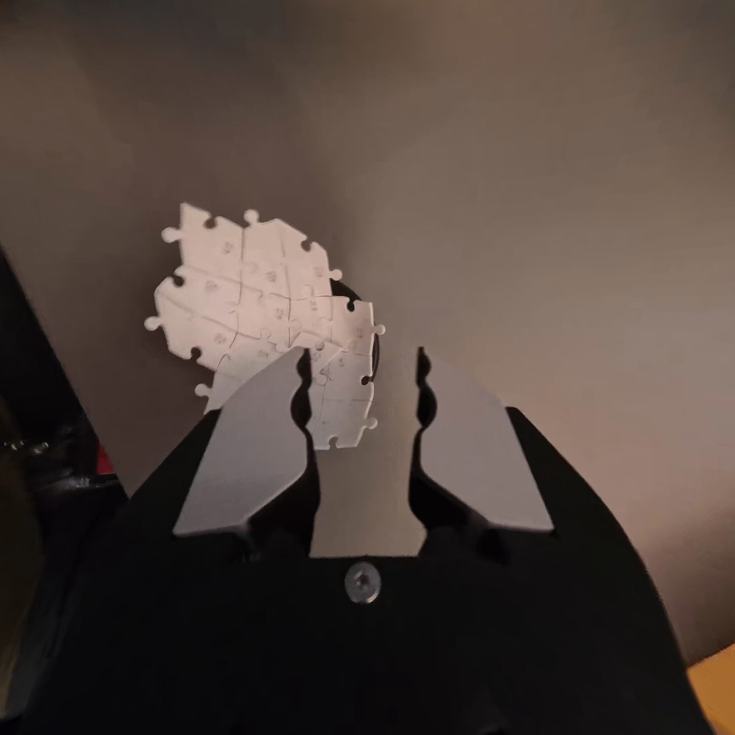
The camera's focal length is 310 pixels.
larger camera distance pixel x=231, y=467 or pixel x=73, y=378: pixel x=73, y=378
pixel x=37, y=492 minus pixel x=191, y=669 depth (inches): 8.6
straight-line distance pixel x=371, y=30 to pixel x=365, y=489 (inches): 10.9
